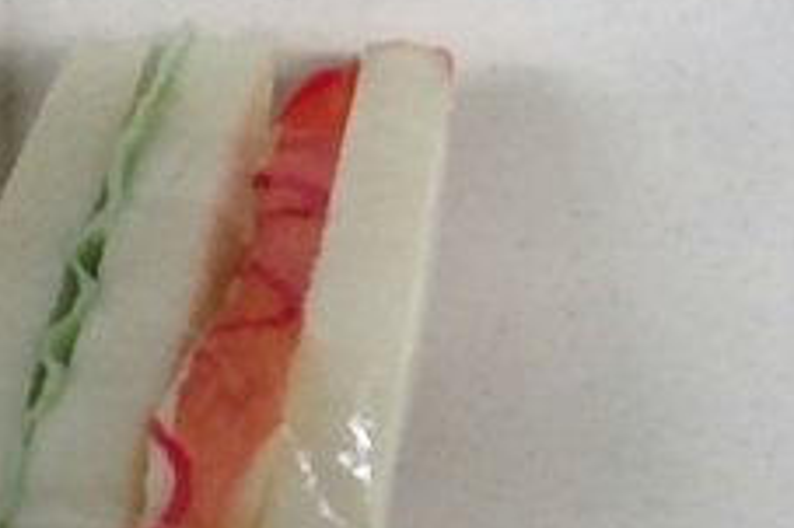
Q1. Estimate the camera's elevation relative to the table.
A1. 19.0 centimetres

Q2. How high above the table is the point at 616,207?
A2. 0.0 centimetres

